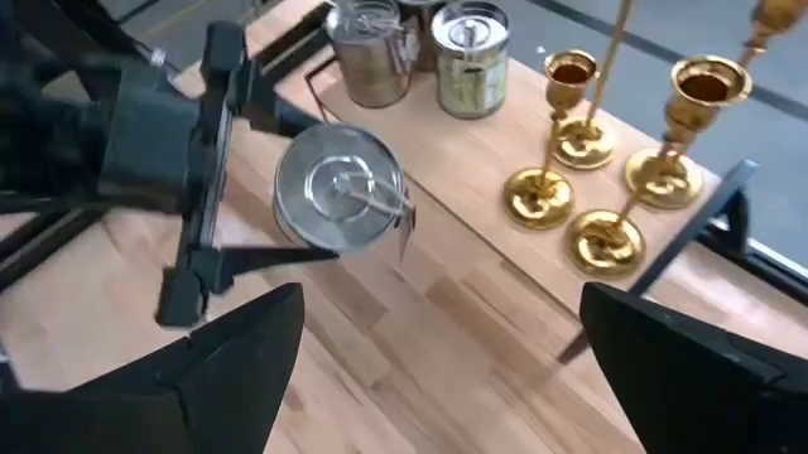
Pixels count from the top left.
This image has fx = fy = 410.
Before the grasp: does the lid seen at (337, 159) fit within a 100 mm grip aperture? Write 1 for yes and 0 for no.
1
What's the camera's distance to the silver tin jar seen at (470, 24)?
about 387 mm
